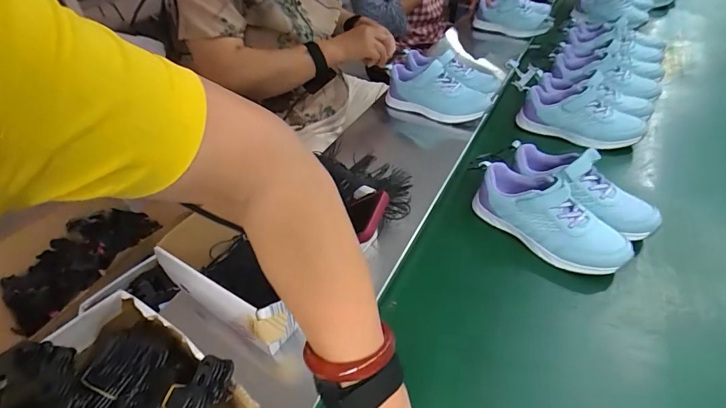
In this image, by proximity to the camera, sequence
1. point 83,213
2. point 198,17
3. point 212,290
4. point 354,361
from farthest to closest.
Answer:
point 83,213 > point 198,17 > point 212,290 > point 354,361

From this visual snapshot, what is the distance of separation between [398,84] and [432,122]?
0.354 ft

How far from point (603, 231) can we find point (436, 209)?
0.228 metres

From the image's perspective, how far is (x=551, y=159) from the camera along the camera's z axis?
617mm

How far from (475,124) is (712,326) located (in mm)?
470

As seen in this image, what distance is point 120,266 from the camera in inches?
33.32

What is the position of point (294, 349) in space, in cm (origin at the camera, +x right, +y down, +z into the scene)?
(-8.3, 17.6, 47.2)

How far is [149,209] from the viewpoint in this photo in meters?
1.306

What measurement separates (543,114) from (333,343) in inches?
25.51

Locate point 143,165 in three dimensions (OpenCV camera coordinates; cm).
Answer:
(-11.5, -2.0, 20.4)

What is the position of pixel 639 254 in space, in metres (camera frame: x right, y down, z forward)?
(0.381, 0.069, 0.536)

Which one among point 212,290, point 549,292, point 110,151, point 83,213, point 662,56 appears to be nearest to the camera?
point 110,151

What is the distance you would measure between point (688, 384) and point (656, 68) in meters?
0.742

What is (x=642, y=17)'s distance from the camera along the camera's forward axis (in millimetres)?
1123

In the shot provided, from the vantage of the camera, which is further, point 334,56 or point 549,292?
point 334,56

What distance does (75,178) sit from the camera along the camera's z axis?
0.197 m

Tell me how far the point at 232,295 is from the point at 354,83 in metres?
0.803

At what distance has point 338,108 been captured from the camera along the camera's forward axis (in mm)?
980

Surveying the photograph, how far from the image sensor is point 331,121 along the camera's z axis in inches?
37.49

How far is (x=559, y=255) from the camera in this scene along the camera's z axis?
1.722ft

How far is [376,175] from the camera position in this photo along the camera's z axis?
672 millimetres

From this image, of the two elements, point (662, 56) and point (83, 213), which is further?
point (83, 213)

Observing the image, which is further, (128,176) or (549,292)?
(549,292)
